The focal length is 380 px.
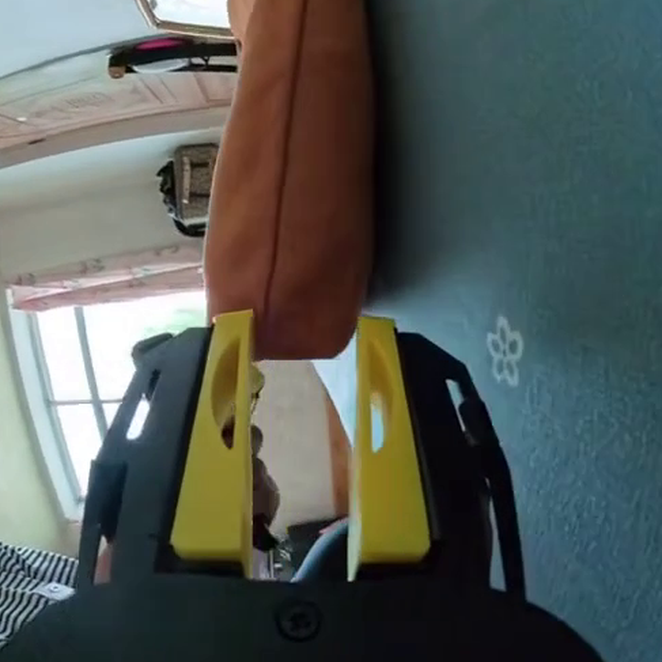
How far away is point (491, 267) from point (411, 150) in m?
0.07

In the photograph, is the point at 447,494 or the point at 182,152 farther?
the point at 182,152

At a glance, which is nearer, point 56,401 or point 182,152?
point 182,152

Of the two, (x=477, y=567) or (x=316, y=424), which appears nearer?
(x=477, y=567)

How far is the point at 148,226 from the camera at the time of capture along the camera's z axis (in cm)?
243.9

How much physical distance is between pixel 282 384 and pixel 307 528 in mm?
1295

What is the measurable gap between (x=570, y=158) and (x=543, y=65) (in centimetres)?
2.4

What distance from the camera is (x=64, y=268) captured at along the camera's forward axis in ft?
7.88

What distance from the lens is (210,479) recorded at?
0.07 metres

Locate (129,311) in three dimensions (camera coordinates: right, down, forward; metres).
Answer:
(-1.583, -0.149, 2.749)

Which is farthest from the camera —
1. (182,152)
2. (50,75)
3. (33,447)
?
(33,447)

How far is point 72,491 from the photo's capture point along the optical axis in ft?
9.91

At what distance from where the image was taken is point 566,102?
6.6cm

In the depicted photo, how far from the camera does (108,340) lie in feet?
9.18

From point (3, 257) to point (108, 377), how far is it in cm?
132.9

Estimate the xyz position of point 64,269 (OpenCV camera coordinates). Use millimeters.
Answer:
(-1974, -454, 2392)

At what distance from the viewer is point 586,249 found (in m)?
0.07

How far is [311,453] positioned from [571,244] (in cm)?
307.3

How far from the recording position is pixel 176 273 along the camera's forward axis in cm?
253.1

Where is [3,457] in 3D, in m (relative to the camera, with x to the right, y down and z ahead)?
(-2.605, 1.033, 2.263)

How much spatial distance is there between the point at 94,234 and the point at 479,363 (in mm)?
2953

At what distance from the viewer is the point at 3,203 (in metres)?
2.04

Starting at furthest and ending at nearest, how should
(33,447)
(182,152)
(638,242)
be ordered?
(33,447)
(182,152)
(638,242)
